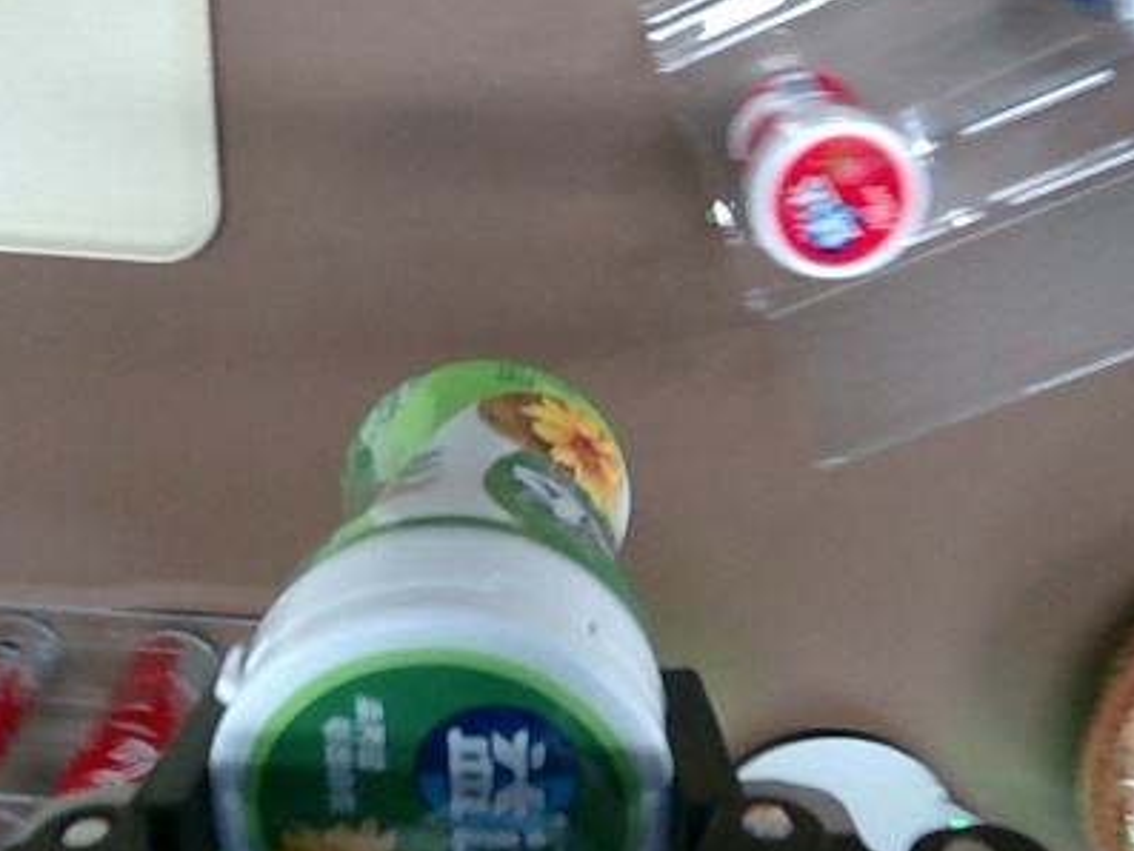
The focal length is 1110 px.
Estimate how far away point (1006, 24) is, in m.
0.491
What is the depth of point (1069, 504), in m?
0.591
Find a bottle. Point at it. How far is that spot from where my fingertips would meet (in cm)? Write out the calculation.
Where the fingertips would meet: pixel (466, 711), depth ~ 15.5 cm
Bottle: pixel (455, 746), depth ~ 12.1 cm
Forward = object depth - fingertip depth = 12.1 - 15.5 = -3.4 cm
Right of the fingertips ~ 0.1 cm
Down from the fingertips ~ -0.8 cm
Straight-line distance = sqrt(forward**2 + right**2 + down**2) = sqrt((-3.4)**2 + 0.1**2 + (-0.8)**2) = 3.5 cm
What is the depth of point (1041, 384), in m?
0.561
